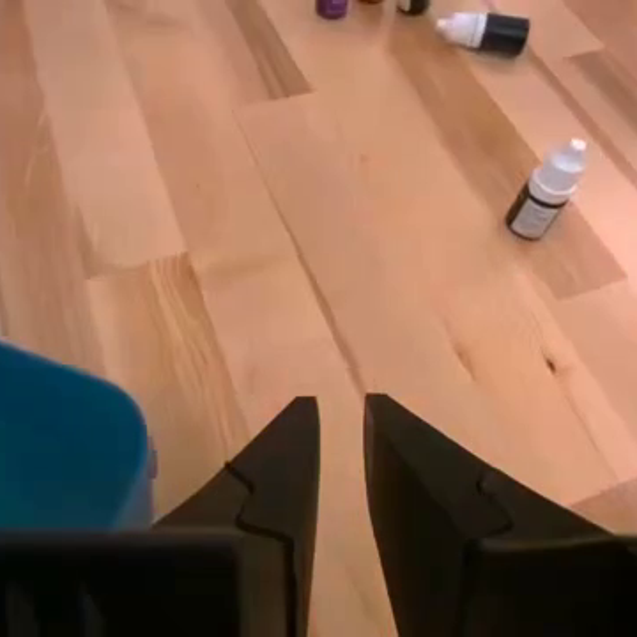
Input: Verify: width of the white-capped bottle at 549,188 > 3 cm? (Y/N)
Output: N
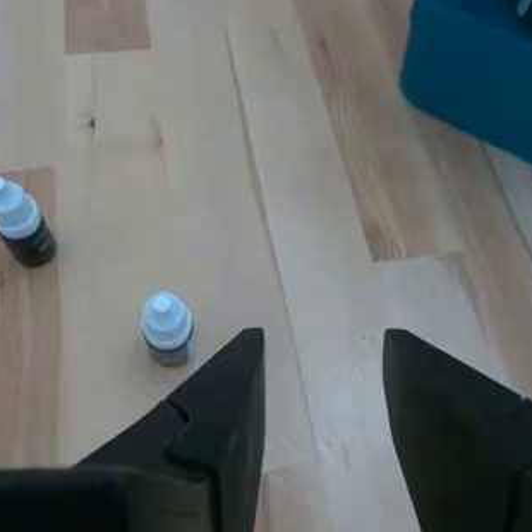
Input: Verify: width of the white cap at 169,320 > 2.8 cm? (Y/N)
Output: N
